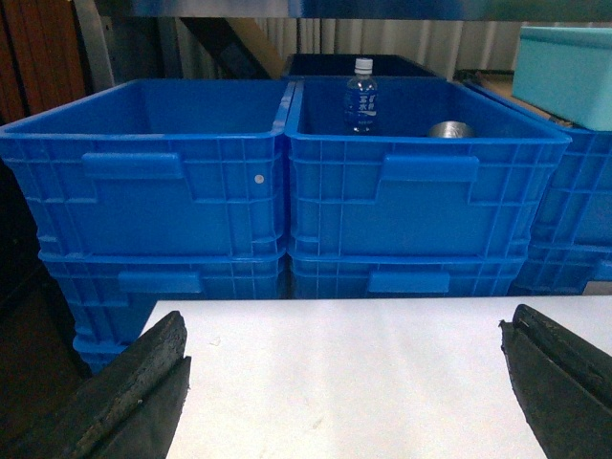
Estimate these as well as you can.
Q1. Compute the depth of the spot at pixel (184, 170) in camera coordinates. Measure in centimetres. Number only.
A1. 41.3

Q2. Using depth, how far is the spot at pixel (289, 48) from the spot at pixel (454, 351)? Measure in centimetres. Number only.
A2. 165.0

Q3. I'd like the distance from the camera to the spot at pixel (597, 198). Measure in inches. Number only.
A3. 19.3

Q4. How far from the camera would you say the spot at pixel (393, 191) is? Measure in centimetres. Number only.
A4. 43.9

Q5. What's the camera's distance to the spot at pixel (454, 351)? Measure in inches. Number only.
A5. 16.8

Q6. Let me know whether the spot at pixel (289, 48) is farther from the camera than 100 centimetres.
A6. yes

